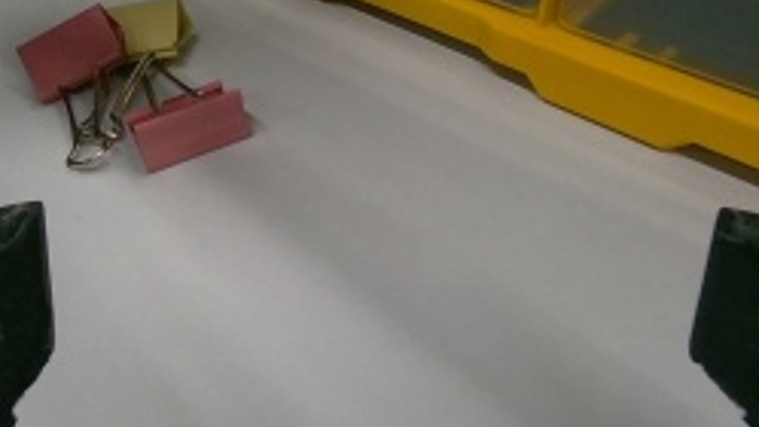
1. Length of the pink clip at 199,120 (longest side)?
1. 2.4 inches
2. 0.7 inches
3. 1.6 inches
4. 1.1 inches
3
